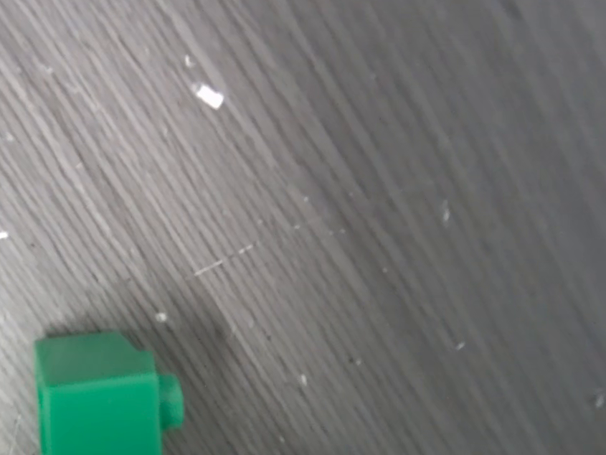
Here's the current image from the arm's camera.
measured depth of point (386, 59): 12.2 cm
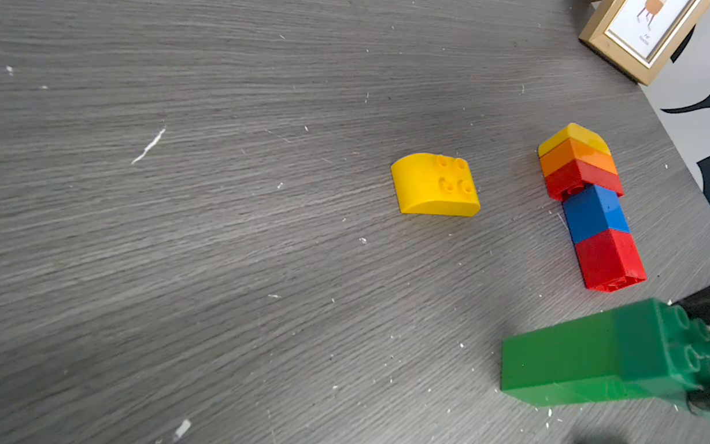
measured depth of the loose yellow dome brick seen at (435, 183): 23.8 cm
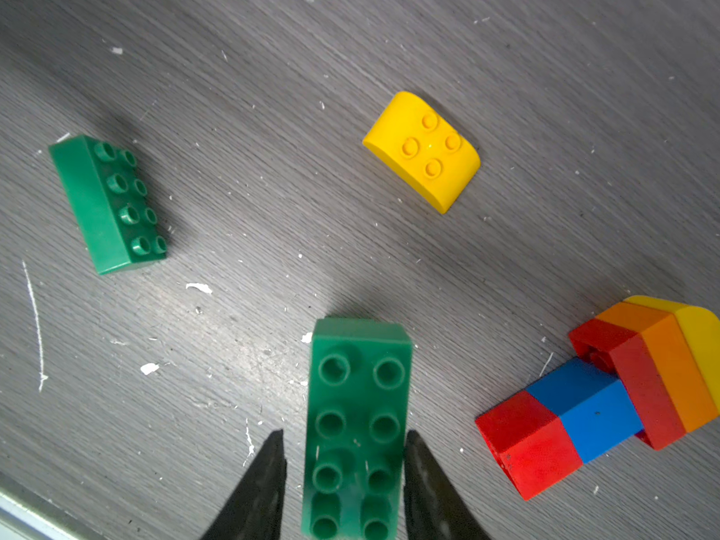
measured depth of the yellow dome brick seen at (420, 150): 16.1 cm
